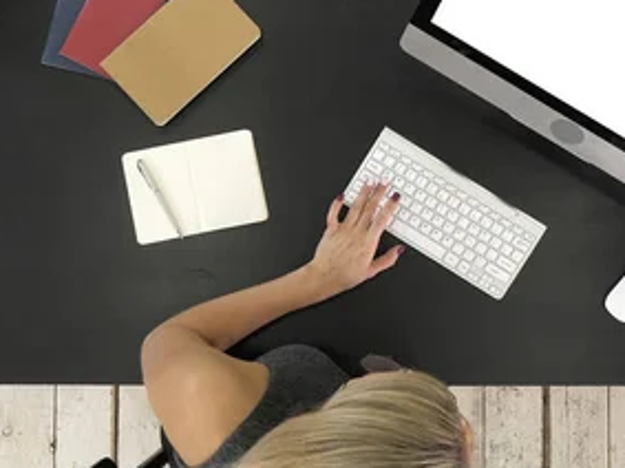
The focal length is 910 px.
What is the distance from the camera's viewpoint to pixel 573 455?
77.0 inches

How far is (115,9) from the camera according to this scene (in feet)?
4.13

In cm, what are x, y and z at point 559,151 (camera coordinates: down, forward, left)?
(-11, 124, -34)

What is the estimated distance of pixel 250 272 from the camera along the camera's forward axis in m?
1.25

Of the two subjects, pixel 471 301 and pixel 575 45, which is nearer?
pixel 575 45

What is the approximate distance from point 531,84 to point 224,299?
1.60 feet

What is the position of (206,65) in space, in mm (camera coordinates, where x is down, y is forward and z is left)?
(-232, 1247, 145)

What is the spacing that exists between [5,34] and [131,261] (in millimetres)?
361

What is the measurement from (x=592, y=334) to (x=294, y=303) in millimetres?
409

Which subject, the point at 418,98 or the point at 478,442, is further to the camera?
the point at 478,442

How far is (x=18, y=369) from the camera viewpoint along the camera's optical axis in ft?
4.08

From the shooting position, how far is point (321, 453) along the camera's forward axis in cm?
97

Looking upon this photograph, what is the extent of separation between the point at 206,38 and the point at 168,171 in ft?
0.62

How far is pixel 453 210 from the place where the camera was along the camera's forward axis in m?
1.22

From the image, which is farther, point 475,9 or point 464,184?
point 464,184

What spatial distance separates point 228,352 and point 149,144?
306mm

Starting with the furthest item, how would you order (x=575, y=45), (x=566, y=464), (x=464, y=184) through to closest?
1. (x=566, y=464)
2. (x=464, y=184)
3. (x=575, y=45)

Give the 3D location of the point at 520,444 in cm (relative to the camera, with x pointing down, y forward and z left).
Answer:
(46, 196, -45)

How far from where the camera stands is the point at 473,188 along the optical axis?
1226mm

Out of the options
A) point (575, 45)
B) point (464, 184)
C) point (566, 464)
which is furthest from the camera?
point (566, 464)

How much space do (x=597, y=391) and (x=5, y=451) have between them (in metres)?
1.30

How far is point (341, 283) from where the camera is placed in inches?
47.5

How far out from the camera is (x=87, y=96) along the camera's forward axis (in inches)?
49.6
